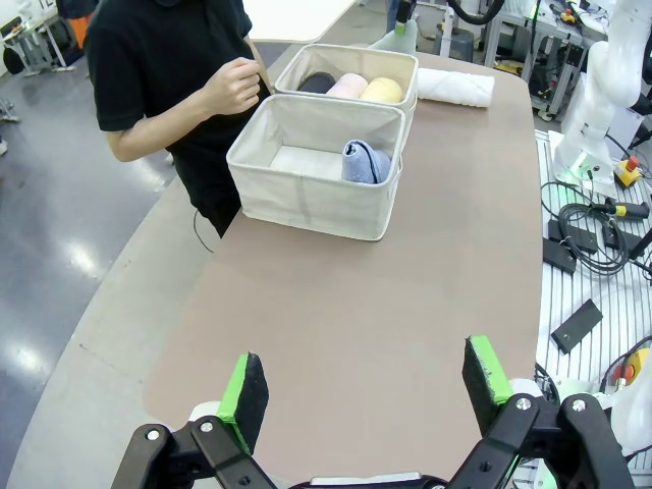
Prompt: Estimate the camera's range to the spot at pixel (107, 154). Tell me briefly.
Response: 7.3 feet from the camera.

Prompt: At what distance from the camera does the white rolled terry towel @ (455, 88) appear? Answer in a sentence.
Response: I'd say 2.7 feet.

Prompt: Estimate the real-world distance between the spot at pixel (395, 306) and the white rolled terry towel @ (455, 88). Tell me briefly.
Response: About 1.9 feet.

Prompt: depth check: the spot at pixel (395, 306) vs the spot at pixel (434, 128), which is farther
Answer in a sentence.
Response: My answer is the spot at pixel (434, 128).

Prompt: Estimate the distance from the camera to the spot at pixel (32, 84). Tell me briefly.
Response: Approximately 10.8 feet.

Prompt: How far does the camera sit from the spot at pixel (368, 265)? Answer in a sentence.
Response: That's 2.1 feet.

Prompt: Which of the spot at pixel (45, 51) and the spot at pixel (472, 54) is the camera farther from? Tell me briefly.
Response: Farther: the spot at pixel (45, 51)

